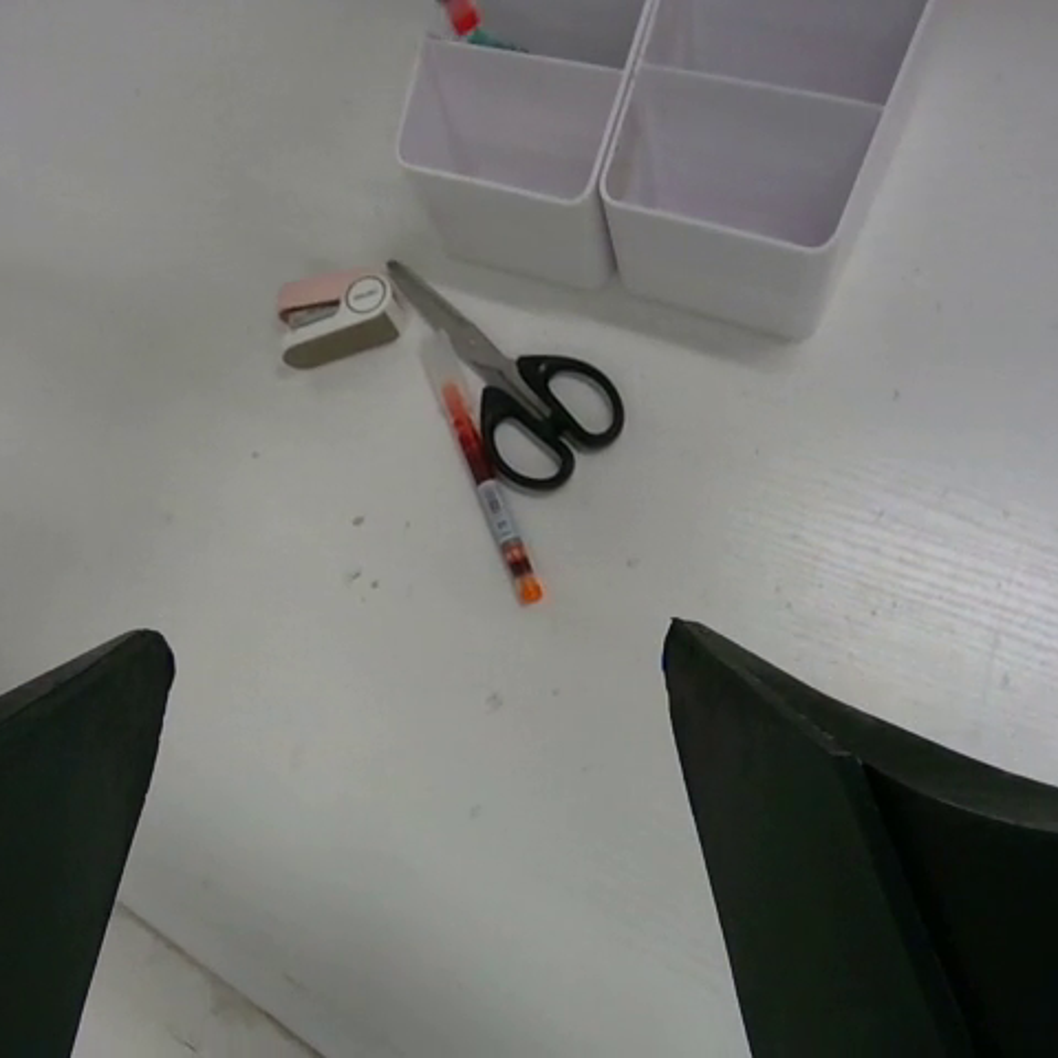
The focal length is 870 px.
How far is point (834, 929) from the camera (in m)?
0.09
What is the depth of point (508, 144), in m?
0.41
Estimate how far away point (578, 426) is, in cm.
39.1
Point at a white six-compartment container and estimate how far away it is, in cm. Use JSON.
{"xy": [702, 144], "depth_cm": 35.8}
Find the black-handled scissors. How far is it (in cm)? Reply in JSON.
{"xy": [516, 397], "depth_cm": 40.7}
